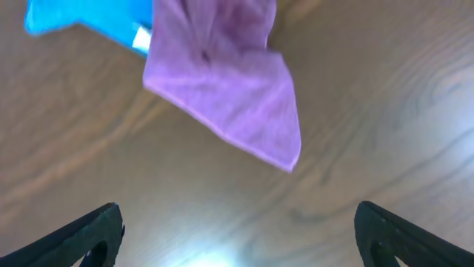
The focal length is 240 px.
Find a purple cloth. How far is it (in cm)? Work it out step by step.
Location: (230, 88)
Opposite edges: (144, 86), (293, 86)
Span in pixels = 293 − 144 = 149 px
Actual span ≈ 16.9 cm
Distance = focal length × actual span / span in pixels = 240 × 16.9 / 149 = 27.2 cm
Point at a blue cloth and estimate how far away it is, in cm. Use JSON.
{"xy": [89, 21], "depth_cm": 26.8}
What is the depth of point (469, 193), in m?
0.283
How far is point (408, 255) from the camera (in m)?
0.062
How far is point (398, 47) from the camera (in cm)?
28.9
